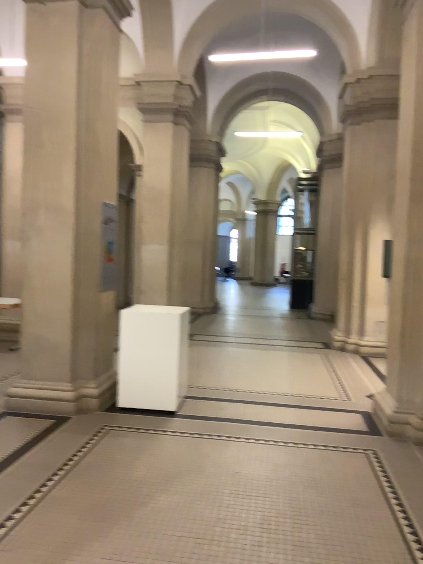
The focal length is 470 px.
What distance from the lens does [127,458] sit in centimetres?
354

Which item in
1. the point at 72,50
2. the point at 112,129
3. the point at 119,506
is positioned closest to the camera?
the point at 119,506

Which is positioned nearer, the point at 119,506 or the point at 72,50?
the point at 119,506

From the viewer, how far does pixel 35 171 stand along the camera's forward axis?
4.55 metres

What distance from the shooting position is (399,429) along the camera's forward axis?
4.18 m

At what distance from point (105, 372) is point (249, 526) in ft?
8.60

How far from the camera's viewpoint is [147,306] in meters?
4.77

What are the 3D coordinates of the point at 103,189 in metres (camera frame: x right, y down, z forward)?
(-1.09, -0.88, 4.78)

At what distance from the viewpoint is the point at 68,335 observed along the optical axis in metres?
4.58

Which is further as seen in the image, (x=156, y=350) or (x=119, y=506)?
(x=156, y=350)

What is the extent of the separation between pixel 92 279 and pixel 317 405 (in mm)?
2631

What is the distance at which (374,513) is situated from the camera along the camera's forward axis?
2.90 m

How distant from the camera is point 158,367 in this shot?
15.2 feet

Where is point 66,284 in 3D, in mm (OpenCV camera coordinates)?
(-1407, 82, 4566)

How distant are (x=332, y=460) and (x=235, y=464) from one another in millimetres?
770

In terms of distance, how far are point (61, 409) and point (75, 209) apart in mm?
1919

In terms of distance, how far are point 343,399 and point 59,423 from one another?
2.87 metres

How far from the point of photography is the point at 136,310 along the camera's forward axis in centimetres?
467

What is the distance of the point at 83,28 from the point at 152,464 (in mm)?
3970

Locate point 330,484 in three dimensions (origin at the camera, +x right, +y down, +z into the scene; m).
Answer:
(0.82, 1.44, 3.23)

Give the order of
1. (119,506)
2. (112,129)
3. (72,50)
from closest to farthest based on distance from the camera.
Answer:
(119,506), (72,50), (112,129)

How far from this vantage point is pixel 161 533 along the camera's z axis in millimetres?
2617
